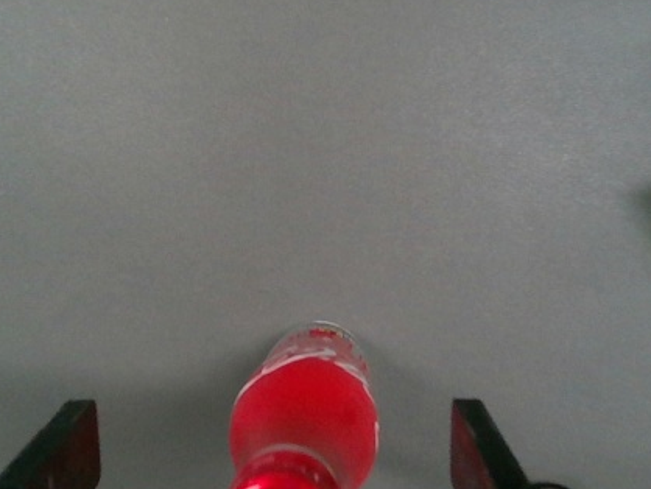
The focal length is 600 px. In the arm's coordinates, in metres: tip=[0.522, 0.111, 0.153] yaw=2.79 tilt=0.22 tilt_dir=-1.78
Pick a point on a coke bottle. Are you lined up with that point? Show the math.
Coke bottle: pixel (299, 453)
Where the gripper would land: (283, 375)
Error right in the image ≈ 0.008 m
Error up in the image ≈ -0.010 m
Image right, in the arm's axes = (cos(yaw), sin(yaw)) = (cos(2.79), sin(2.79)) = (-0.939, 0.344)
Image up, in the arm's axes = (-sin(yaw), cos(yaw)) = (-0.344, -0.939)
Move = error right * image right + error up * image up = 0.008 * (-0.939, 0.344) + (-0.010) * (-0.344, -0.939) = (-0.004, 0.012) m
New position = tip + move = (0.522, 0.111) + (-0.004, 0.012) = (0.518, 0.123) m
Distance to move = sqrt((-0.004)^2 + 0.012^2) = 0.013 m
Lined up (within 0.02 m)? 0.013 < 0.02, so yes
